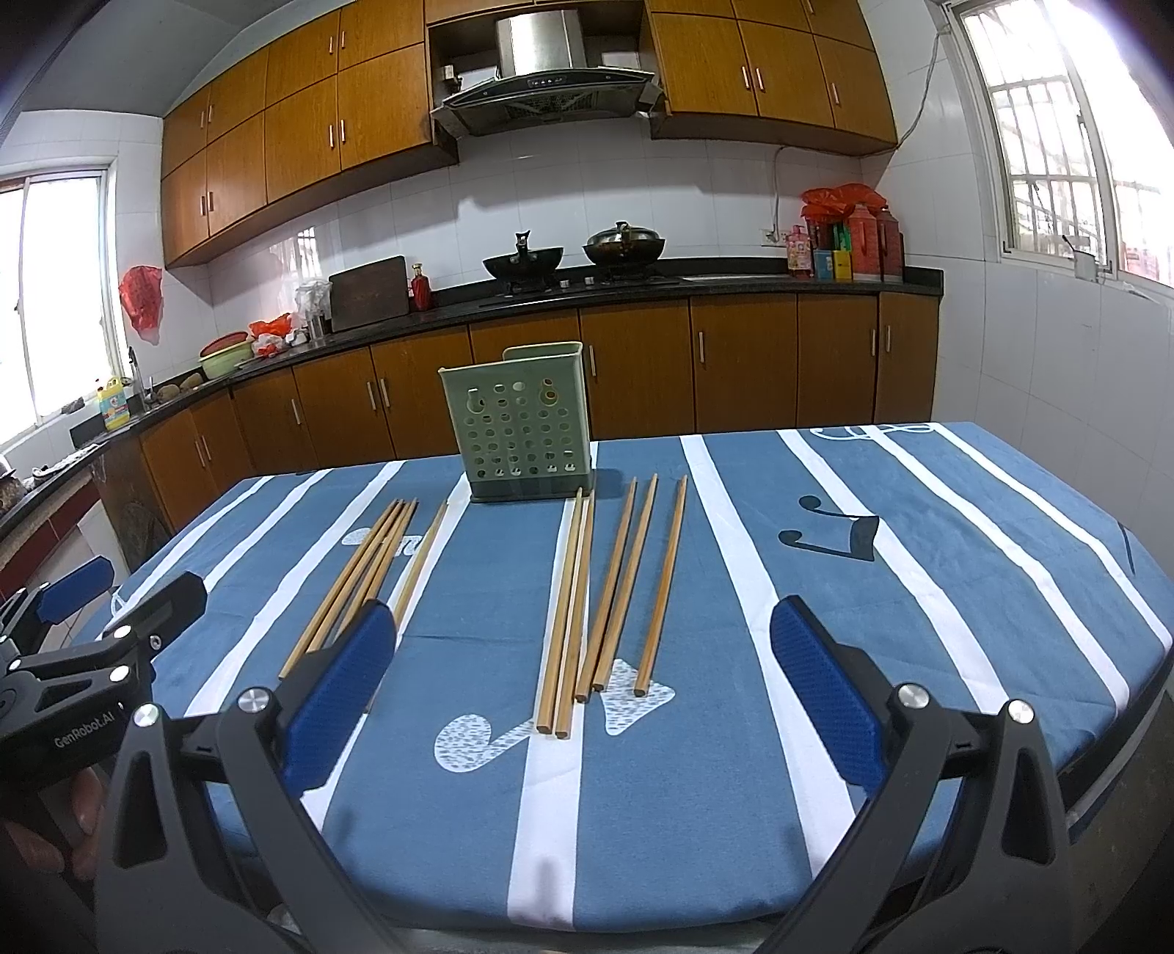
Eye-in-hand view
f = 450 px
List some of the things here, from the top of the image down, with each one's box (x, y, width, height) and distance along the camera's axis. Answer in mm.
1. red plastic bag: [801, 183, 86, 41], 1551 mm
2. red bottle: [847, 203, 35, 79], 1496 mm
3. red bottle: [877, 205, 27, 78], 1512 mm
4. black wok: [583, 221, 83, 46], 1513 mm
5. black wok: [483, 232, 81, 51], 1517 mm
6. red bottle: [410, 263, 22, 48], 1834 mm
7. red plastic bag: [249, 313, 43, 25], 1829 mm
8. green plastic basket: [439, 342, 154, 159], 419 mm
9. wooden chopstick: [592, 473, 66, 218], 240 mm
10. wooden chopstick: [634, 476, 54, 221], 235 mm
11. wooden chopstick: [575, 478, 63, 224], 238 mm
12. wooden chopstick: [536, 487, 47, 248], 218 mm
13. wooden chopstick: [555, 494, 40, 245], 231 mm
14. wooden chopstick: [279, 499, 125, 180], 315 mm
15. wooden chopstick: [339, 500, 79, 132], 337 mm

